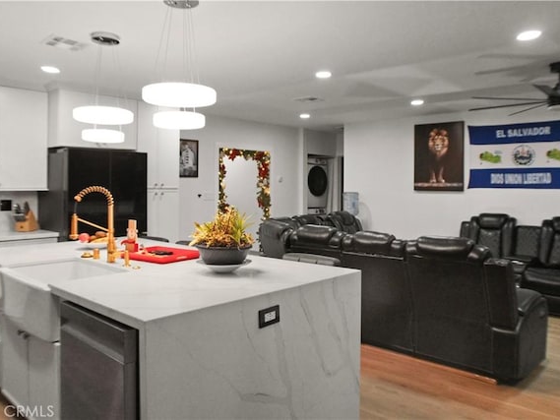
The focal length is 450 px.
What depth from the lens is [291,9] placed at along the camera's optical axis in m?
3.08

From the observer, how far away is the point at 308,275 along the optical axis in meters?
2.24

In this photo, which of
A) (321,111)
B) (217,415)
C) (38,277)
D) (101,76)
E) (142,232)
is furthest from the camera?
(321,111)

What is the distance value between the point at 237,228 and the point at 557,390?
262cm

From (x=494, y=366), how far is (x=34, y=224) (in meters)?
5.26

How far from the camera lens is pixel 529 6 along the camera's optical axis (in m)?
3.02

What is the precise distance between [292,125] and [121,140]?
5.20 metres

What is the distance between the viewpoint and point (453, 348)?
3386 millimetres

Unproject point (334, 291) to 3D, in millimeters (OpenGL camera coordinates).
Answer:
(265, -399, -2193)

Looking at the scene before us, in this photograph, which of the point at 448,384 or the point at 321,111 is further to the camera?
the point at 321,111

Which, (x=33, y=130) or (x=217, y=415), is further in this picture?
(x=33, y=130)

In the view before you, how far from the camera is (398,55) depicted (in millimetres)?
4139

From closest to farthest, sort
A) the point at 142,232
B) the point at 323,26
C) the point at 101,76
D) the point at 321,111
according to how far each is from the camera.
the point at 323,26 < the point at 101,76 < the point at 142,232 < the point at 321,111

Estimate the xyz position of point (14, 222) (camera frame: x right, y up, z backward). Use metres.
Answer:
(-3.30, -0.16, -5.56)

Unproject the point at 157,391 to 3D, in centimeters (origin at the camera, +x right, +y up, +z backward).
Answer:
(-41, -61, -149)

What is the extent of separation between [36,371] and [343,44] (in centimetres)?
325

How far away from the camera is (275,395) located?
74.3 inches

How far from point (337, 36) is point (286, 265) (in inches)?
80.9

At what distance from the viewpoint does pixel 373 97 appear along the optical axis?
20.0 feet

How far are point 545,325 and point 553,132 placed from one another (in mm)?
3728

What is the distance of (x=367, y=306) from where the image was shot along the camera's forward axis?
12.6 ft

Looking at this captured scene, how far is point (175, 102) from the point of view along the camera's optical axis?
256cm

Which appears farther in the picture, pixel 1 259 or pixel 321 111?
pixel 321 111
